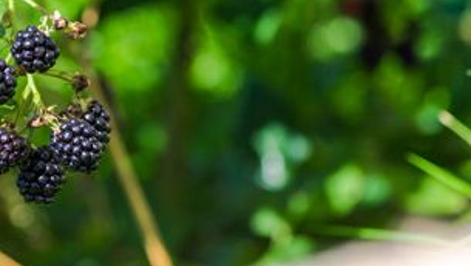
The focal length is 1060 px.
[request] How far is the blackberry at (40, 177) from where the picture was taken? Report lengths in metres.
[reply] About 0.389 metres
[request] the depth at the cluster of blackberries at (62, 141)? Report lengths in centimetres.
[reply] About 38.2 centimetres
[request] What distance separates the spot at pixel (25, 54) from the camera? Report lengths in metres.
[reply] About 0.368 metres
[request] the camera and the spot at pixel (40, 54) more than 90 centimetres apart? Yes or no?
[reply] No
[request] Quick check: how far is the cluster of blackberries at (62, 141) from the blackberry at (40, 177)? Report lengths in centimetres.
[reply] About 1.7 centimetres
